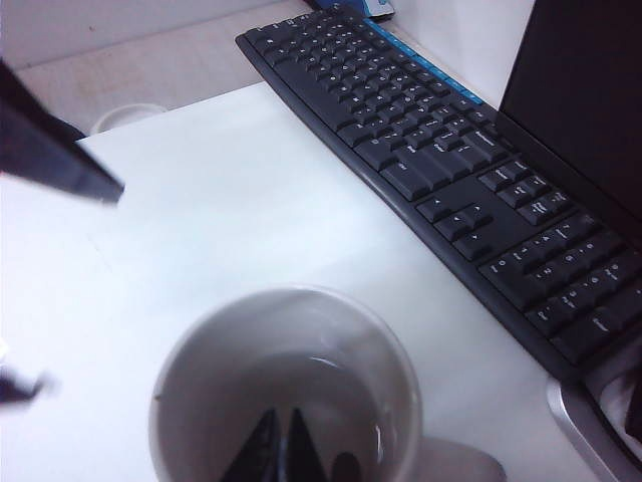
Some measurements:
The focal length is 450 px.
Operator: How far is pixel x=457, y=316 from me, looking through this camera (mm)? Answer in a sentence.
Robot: The camera sees pixel x=457, y=316 at a depth of 299 millimeters.
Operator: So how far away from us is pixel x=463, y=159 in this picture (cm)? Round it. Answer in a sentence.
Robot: From the viewpoint of this photo, pixel x=463, y=159 is 35 centimeters away.
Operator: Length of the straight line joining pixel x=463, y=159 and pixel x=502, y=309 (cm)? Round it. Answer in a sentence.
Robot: The direct distance between pixel x=463, y=159 and pixel x=502, y=309 works out to 13 centimeters.
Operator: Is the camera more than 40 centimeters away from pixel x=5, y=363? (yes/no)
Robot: No
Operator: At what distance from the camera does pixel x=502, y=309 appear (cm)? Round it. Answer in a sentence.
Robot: From the viewpoint of this photo, pixel x=502, y=309 is 28 centimeters away.
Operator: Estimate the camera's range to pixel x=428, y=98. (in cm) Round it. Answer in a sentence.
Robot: Pixel x=428, y=98 has a depth from the camera of 41 centimeters.
